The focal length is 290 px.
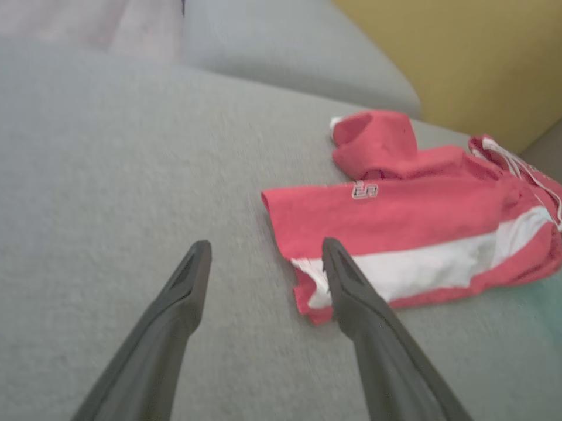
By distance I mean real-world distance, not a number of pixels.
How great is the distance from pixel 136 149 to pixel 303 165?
149mm

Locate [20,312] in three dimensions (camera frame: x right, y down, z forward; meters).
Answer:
(-0.131, 0.051, 0.130)

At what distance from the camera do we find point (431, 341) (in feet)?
0.686

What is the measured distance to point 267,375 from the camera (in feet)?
0.510

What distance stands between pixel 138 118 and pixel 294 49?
18.52 inches

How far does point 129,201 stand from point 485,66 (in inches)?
32.01

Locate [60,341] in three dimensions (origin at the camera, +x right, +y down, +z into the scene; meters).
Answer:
(-0.109, 0.065, 0.129)

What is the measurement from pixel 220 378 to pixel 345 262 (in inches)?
4.14

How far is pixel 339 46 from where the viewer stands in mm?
710

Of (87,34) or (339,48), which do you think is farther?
(87,34)

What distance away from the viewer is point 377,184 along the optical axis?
0.245 meters

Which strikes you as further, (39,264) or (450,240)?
(450,240)

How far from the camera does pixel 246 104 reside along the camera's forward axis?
333 mm

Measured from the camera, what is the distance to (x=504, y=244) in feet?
0.892

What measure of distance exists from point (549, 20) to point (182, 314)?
34.04 inches

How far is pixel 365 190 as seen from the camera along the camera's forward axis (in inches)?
9.39

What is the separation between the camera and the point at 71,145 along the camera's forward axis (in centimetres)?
20.4

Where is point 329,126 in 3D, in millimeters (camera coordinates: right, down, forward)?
(59, -103, 360)

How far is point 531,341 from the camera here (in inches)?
9.90

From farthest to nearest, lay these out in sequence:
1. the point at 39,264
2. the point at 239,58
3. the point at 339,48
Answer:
the point at 339,48
the point at 239,58
the point at 39,264

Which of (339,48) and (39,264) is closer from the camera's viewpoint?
(39,264)

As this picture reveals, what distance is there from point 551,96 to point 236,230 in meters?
0.866

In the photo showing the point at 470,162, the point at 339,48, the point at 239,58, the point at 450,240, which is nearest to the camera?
the point at 450,240
